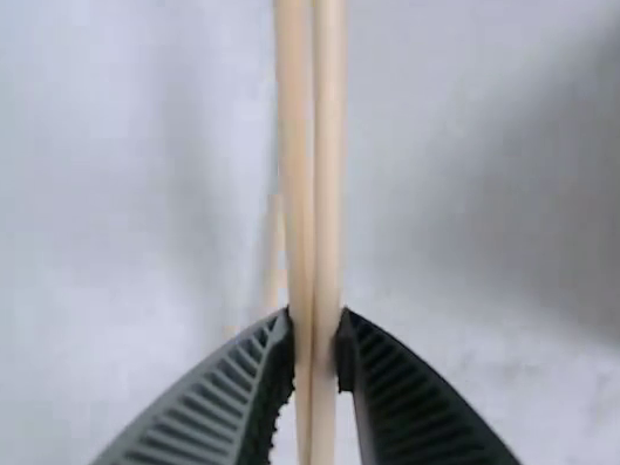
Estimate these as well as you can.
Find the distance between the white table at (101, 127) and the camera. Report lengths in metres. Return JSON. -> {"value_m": 0.179}
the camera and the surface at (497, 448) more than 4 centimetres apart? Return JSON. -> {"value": true}
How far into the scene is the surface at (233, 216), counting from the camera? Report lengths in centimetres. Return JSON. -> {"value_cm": 18.4}
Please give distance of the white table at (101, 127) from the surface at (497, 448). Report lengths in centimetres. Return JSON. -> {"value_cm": 15.3}
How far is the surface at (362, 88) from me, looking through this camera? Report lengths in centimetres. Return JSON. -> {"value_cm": 16.9}
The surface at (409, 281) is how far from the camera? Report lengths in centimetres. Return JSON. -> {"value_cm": 18.5}
